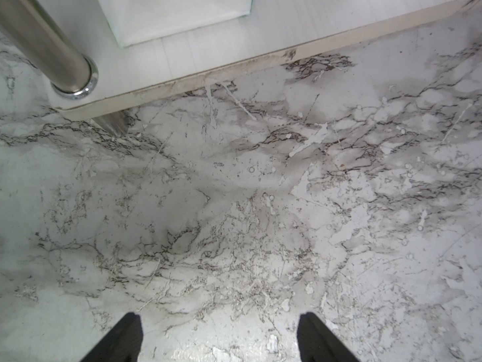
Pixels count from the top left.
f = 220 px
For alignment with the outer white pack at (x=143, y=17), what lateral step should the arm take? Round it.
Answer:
4 centimeters left
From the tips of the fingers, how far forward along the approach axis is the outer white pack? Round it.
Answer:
roughly 10 centimeters
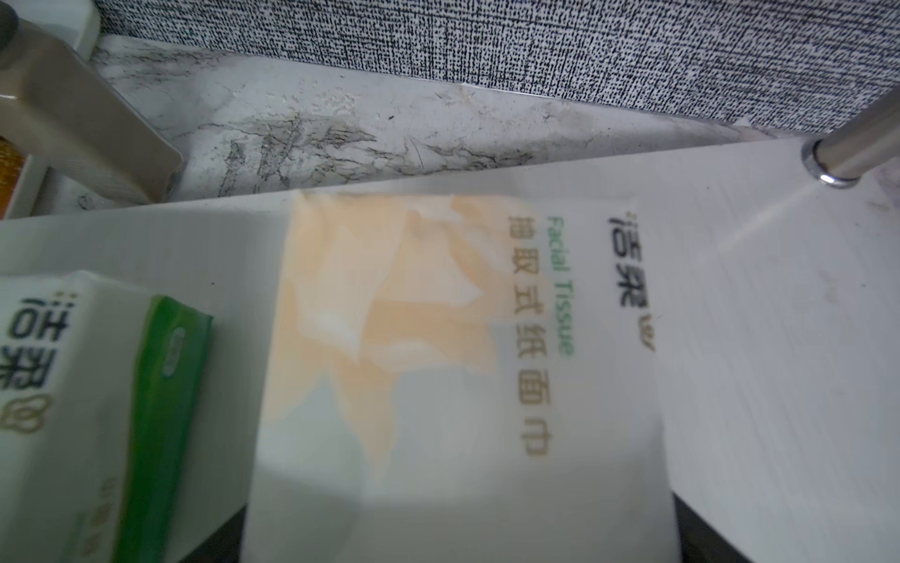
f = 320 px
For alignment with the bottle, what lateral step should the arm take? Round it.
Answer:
20 centimeters left
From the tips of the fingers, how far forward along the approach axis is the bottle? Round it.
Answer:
roughly 14 centimeters
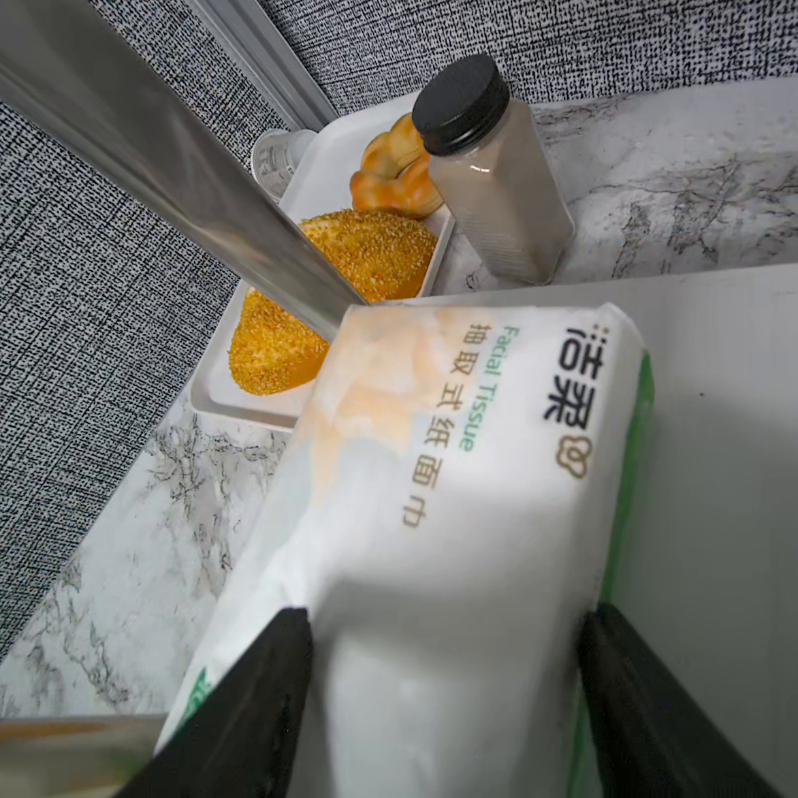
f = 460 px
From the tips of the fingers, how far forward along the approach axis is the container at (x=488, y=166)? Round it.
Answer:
roughly 16 centimeters
